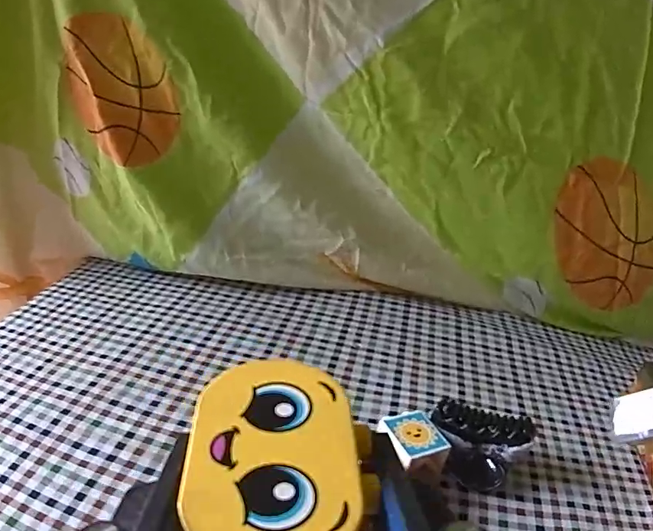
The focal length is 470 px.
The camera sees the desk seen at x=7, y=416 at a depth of 263 mm.
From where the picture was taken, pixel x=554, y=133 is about 395 mm away.
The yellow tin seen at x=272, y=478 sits 89 mm from the camera.
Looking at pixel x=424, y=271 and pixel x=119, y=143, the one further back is pixel x=424, y=271.
